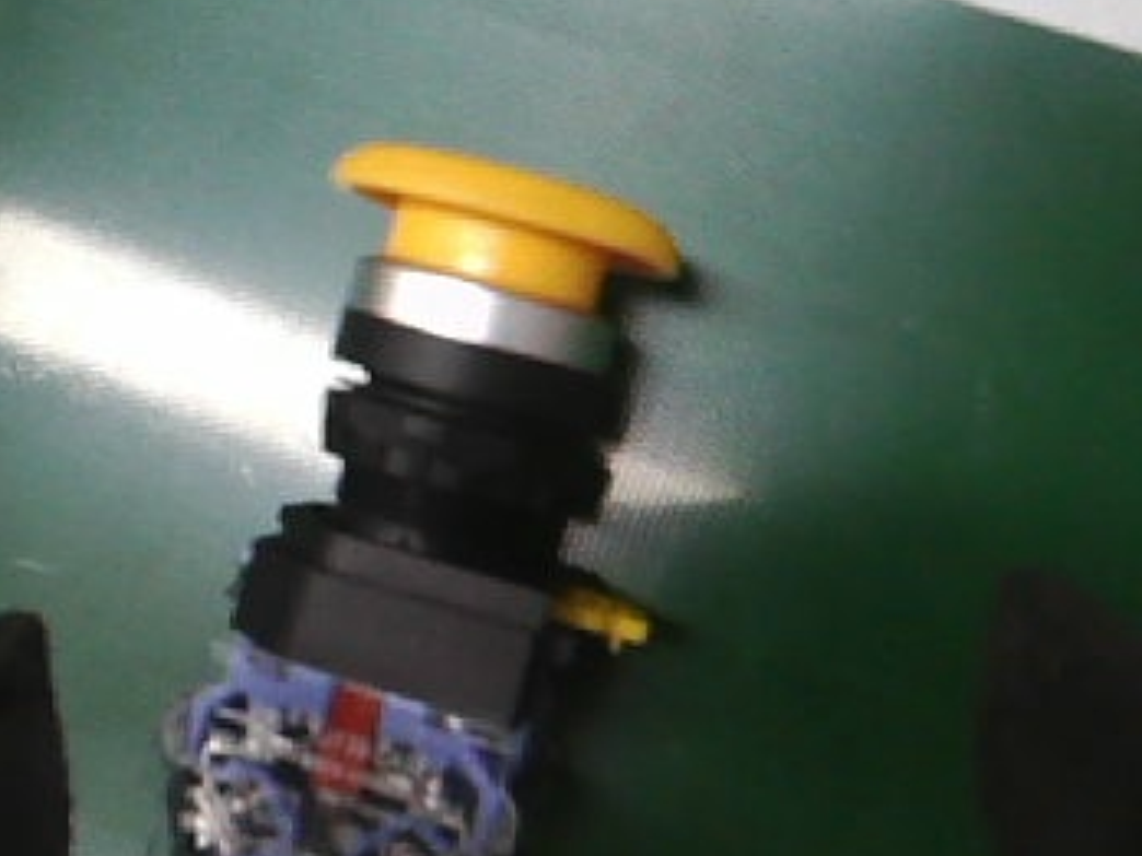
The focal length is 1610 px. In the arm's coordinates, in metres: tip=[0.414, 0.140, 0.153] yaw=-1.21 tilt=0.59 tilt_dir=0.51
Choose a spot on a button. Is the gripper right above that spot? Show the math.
Button: at (418, 578)
Spot straight below the gripper: (606, 694)
Offset right in the image: about -0.016 m
Offset up in the image: about 0.012 m
Image right, in the arm's axes = (cos(yaw), sin(yaw)) = (cos(-1.21), sin(-1.21)) = (0.353, -0.936)
Image up, in the arm's axes = (-sin(yaw), cos(yaw)) = (0.936, 0.353)
Move = offset right * image right + offset up * image up = -0.016 * (0.353, -0.936) + 0.012 * (0.936, 0.353) = (0.006, 0.019) m
Target = tip + move = (0.414, 0.140) + (0.006, 0.019) = (0.420, 0.159) m
Distance to move = sqrt(0.006^2 + 0.019^2) = 0.01992 m
Lined up (within 0.02 m)? 0.01992 < 0.02, so yes
